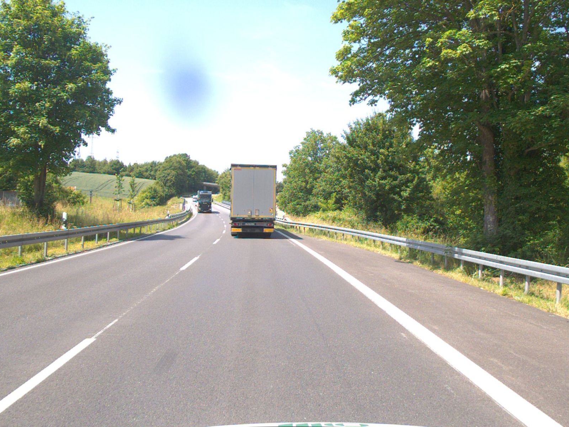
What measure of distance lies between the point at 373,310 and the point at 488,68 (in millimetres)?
9922

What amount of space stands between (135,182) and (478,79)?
4720 cm

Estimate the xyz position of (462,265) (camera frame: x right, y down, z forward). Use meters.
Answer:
(5.27, 1.46, 16.93)

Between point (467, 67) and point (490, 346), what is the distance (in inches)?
443

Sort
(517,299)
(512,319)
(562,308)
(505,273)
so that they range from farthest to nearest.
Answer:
(505,273) > (517,299) > (562,308) > (512,319)

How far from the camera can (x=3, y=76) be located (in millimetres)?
25518

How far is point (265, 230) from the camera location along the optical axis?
34.0 metres

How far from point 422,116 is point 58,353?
48.2ft

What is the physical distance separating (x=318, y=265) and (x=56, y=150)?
62.7ft

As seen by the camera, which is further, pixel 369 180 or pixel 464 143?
pixel 369 180

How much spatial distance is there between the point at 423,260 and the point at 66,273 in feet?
38.6

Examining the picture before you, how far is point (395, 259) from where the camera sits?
19.5 m

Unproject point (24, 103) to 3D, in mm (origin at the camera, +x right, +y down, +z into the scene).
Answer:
(-12687, -5116, 28160)

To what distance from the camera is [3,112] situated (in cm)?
2563

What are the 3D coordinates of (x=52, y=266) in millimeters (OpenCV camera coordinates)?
(-5681, 1244, 14165)

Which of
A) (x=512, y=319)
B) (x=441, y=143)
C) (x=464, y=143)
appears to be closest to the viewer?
(x=512, y=319)

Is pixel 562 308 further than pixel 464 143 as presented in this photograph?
No

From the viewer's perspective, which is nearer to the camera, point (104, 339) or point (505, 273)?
point (104, 339)

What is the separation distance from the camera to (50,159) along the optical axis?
29311 mm

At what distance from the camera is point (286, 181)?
7906 cm

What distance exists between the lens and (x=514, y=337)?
7.10 m

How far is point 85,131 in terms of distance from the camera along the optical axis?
27.3m

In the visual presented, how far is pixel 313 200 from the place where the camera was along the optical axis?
75.0 meters
